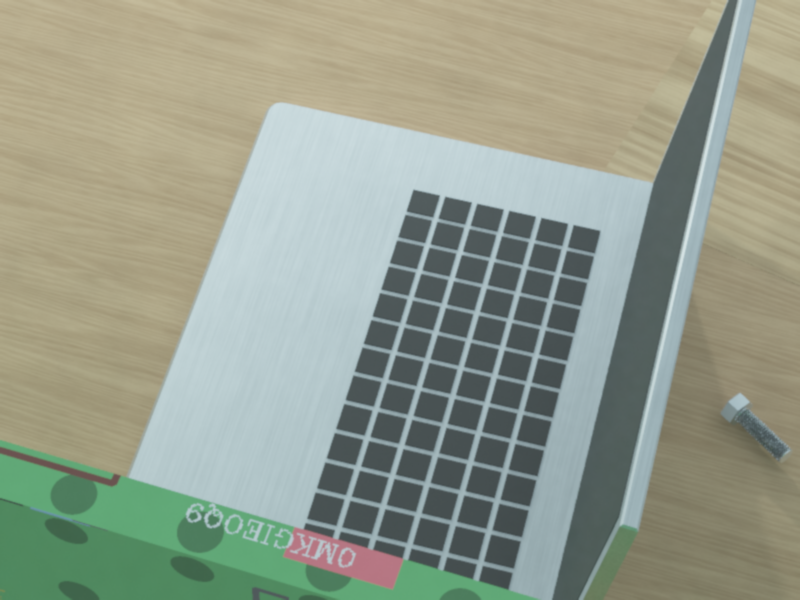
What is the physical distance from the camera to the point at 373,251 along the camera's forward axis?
124.3cm

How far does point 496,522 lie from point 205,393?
17.4 centimetres

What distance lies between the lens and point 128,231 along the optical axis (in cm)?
126.1

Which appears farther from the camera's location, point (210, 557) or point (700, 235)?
point (700, 235)

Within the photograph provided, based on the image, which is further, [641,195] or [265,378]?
[641,195]

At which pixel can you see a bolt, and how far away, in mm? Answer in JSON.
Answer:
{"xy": [755, 426], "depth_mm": 1183}

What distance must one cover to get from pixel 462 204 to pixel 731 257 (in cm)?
15.8

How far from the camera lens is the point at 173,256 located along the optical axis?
125.2 cm

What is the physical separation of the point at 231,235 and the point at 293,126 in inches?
3.44

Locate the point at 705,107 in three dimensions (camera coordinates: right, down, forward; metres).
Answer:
(0.151, -0.095, 1.078)

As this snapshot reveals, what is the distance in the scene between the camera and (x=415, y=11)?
4.477 feet

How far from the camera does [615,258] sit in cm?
124.4

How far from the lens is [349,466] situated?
3.811 ft

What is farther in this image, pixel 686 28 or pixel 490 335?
pixel 686 28

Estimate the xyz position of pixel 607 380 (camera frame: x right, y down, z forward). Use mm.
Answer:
(111, 43, 1172)

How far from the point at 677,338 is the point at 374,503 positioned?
25.2cm

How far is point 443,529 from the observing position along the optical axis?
114.0 cm

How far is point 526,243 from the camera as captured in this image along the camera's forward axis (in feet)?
4.093
